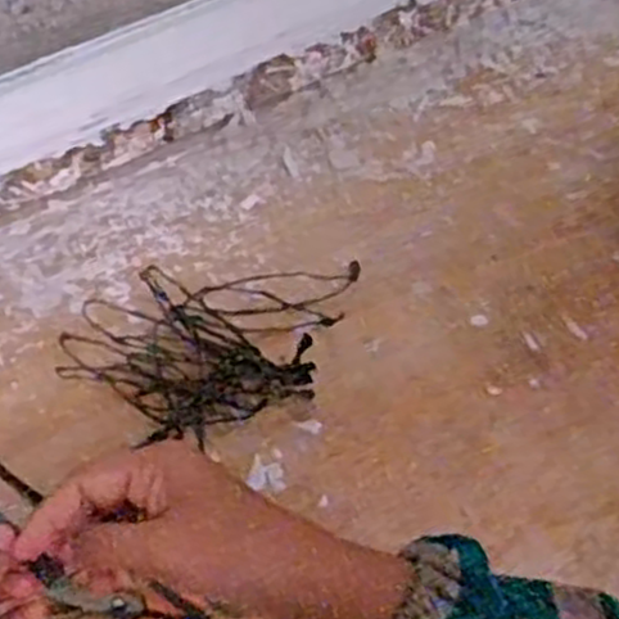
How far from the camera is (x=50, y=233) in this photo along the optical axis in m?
0.66

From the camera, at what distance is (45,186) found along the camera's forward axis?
2.207 ft

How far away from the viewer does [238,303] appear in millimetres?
611

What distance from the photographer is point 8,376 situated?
573 mm

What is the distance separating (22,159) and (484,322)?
31.8 centimetres

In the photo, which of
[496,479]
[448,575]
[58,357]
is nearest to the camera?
[448,575]

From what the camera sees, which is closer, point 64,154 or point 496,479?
point 496,479

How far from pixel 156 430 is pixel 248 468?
0.06 meters

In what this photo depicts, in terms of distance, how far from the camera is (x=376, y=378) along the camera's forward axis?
0.57 meters

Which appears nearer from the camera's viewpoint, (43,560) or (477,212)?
(43,560)

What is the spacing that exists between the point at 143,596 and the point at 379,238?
0.942 ft

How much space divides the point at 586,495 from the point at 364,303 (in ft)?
0.57

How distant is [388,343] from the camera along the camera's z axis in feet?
1.94

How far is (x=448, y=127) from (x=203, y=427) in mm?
314

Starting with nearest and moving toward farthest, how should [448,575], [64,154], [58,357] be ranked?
[448,575]
[58,357]
[64,154]

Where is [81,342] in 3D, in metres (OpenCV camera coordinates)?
(-0.140, 0.020, 0.588)

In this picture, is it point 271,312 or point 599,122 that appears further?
point 599,122

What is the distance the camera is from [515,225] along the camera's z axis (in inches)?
25.94

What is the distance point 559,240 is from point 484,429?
0.16 metres

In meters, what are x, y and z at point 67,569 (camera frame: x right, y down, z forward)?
(-0.104, 0.112, 0.410)

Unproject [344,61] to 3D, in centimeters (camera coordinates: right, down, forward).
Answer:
(2.7, -19.2, 75.2)

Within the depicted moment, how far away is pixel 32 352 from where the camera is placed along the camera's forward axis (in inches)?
23.04

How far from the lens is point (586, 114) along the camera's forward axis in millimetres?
718
